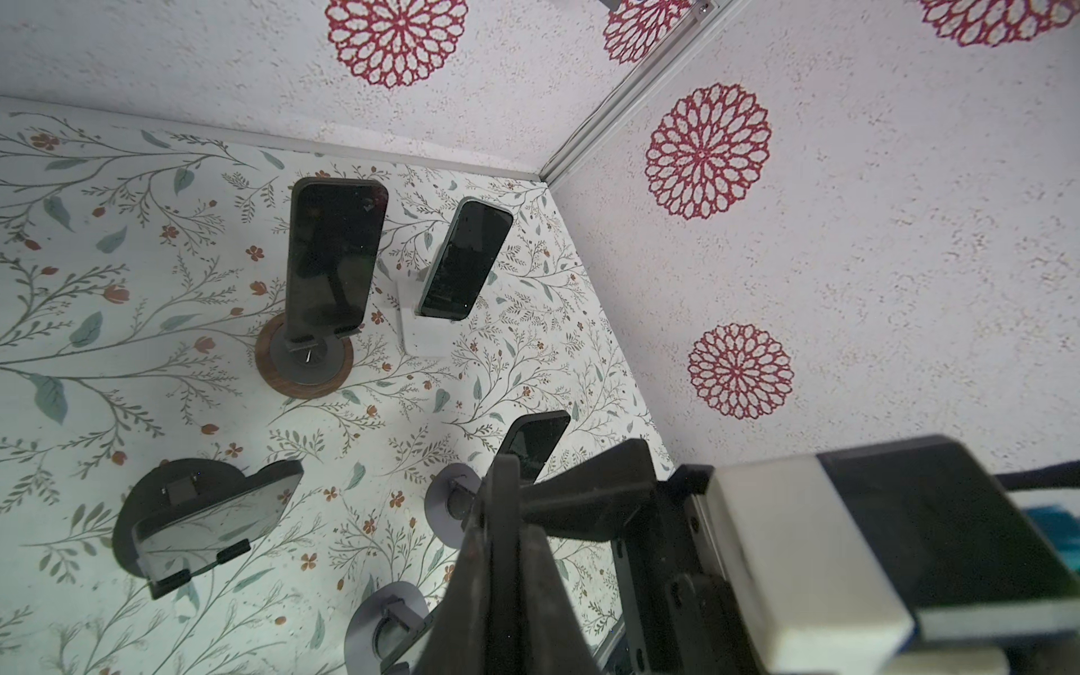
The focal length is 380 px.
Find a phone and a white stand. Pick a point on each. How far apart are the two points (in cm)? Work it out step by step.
Phone: at (481, 223), depth ≈ 41.4 cm
White stand: at (429, 333), depth ≈ 50.3 cm
Offset across the image ≈ 13.6 cm
Depth offset = 50.3 - 41.4 = 8.9 cm
Straight-line distance = √(offset across the image² + depth offset²) = √(13.6² + 8.9²) = 16.3 cm
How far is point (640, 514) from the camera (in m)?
0.171
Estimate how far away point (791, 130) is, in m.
0.589
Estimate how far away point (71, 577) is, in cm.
25.8
